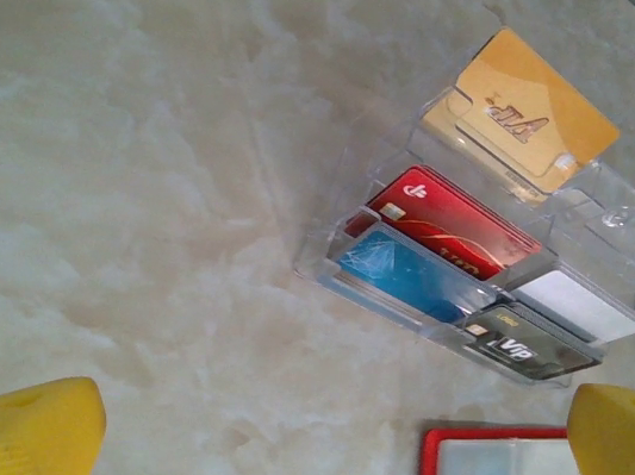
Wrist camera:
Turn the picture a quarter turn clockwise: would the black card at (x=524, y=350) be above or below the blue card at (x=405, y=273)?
below
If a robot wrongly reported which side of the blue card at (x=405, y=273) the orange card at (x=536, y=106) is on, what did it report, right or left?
left
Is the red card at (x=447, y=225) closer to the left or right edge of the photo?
right
